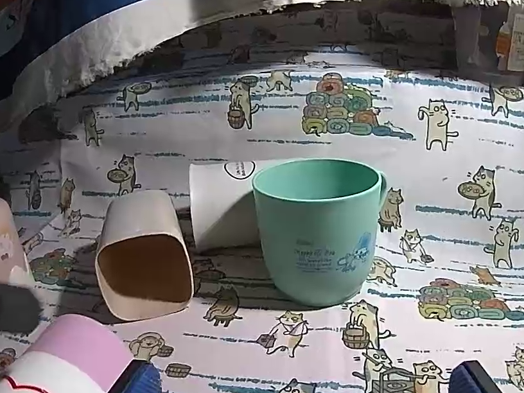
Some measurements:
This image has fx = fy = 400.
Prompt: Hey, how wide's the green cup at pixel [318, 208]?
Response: 8.1 cm

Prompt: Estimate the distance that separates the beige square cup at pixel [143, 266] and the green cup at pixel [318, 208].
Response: 17.2 cm

